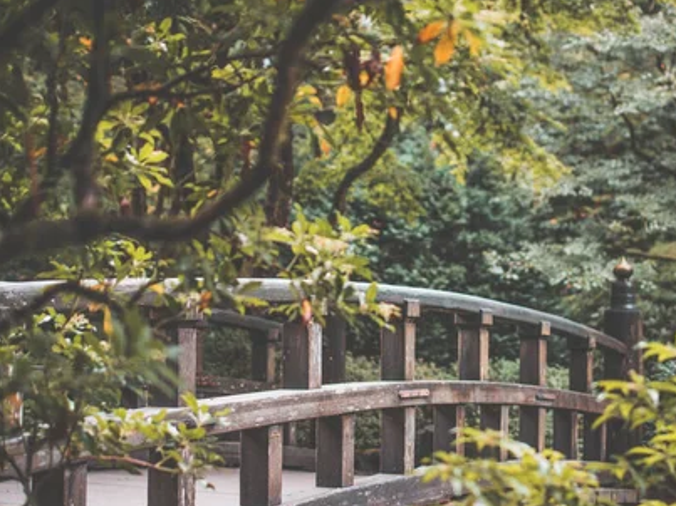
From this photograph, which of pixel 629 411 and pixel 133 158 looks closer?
pixel 629 411

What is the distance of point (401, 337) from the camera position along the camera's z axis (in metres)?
5.86

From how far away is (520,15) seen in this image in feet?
27.1

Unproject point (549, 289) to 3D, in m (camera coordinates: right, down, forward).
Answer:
(2.68, 0.46, 15.16)

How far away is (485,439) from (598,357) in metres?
11.9

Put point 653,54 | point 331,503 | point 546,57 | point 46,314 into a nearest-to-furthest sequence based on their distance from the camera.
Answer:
point 46,314 < point 331,503 < point 546,57 < point 653,54

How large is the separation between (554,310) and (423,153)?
2556mm

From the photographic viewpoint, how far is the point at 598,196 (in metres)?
12.7

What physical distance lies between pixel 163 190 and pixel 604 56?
9468mm

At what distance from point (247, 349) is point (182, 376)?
7.40 metres

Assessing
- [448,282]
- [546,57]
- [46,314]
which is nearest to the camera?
[46,314]

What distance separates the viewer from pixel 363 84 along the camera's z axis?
2.86 m

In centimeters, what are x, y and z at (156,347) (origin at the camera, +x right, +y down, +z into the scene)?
(-37, 19, 248)

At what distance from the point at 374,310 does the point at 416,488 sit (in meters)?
2.84

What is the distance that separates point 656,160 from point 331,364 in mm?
7063

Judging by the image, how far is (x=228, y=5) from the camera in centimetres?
294

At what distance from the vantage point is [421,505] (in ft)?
19.8

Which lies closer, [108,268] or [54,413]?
[54,413]

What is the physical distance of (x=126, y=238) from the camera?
141 inches

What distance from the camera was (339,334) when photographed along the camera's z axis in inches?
245

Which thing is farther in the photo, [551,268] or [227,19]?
[551,268]

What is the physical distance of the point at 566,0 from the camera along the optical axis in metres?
7.83

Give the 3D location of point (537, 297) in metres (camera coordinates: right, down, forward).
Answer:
(2.53, 0.56, 15.19)
